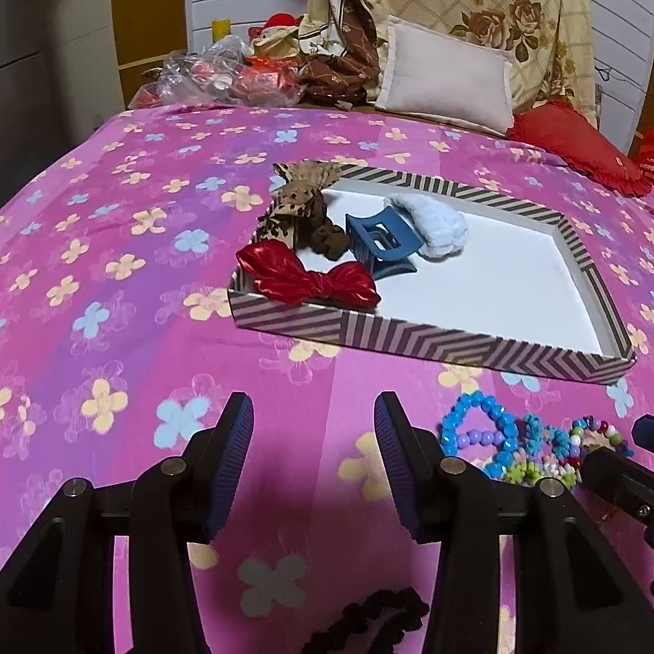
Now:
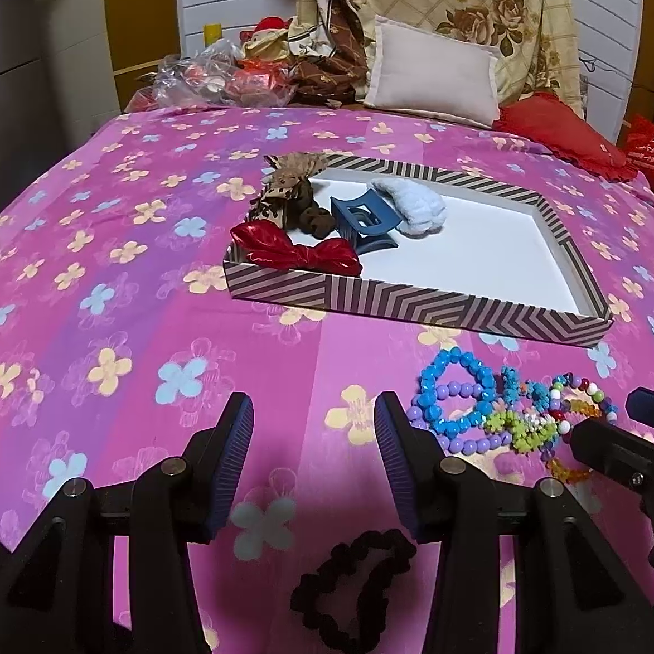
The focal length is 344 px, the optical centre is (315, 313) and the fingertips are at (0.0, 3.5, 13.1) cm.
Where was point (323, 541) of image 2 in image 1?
[334, 597]
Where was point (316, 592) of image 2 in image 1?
[326, 649]
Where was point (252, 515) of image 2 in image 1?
[260, 572]
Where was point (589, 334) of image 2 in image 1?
[611, 373]
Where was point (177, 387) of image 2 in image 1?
[177, 430]
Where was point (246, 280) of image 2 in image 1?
[254, 310]
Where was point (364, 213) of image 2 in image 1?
[381, 232]
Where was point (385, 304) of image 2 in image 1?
[406, 342]
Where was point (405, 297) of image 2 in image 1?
[428, 337]
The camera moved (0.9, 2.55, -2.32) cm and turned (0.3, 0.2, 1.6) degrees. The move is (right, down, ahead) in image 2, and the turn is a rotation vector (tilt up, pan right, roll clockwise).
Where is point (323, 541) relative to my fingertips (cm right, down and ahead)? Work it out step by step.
In image 1: (334, 597)
Lens distortion: too large to triangulate
Depth ≈ 15.4 cm
Right of the camera ≈ 0.5 cm
Down from the camera ≈ 12.2 cm
Offset = (right, down, depth) - fingertips = (0.5, 12.2, 15.4) - (0.0, 3.5, 13.1) = (0.5, 8.7, 2.3) cm
Between the fingers? no
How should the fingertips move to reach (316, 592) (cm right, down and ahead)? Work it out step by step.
In image 1: (326, 649)
Lens distortion: too large to triangulate
Depth ≈ 12.9 cm
Right of the camera ≈ 0.1 cm
Down from the camera ≈ 13.9 cm
Offset = (right, down, depth) - fingertips = (0.1, 13.9, 12.9) - (0.0, 3.5, 13.1) = (0.1, 10.4, -0.2) cm
Between the fingers? no
